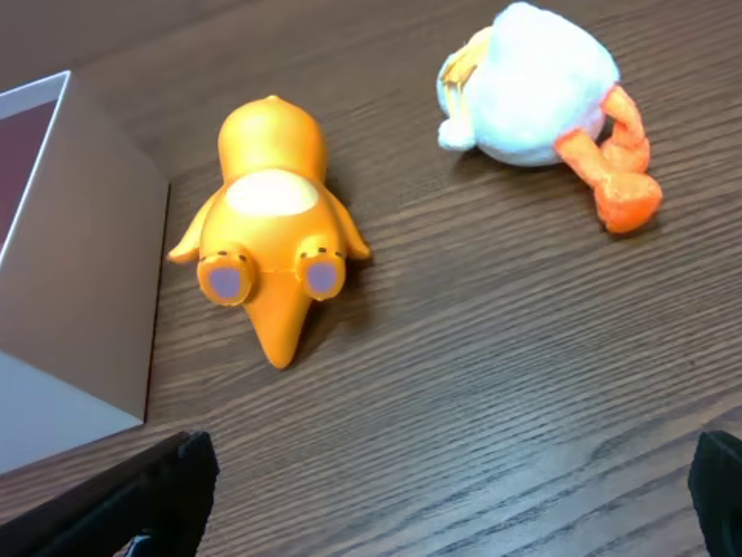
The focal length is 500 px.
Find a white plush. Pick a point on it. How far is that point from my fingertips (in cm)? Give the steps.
Where the fingertips would meet: pixel (444, 460), depth ≈ 9.5 cm
White plush: pixel (544, 78), depth ≈ 24.1 cm
Ahead = object depth - fingertip depth = 24.1 - 9.5 = 14.6 cm
Right of the fingertips ≈ 4.8 cm
Down from the fingertips ≈ -13.0 cm
Distance = √(ahead² + right² + down²) = √(14.6² + 4.8² + (-13.0)²) = 20.1 cm
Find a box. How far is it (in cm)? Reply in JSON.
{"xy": [59, 187], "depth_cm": 24.9}
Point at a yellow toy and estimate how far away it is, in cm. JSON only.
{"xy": [272, 237], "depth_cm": 22.1}
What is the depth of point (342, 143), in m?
0.352
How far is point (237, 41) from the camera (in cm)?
48.2
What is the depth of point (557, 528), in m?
0.188
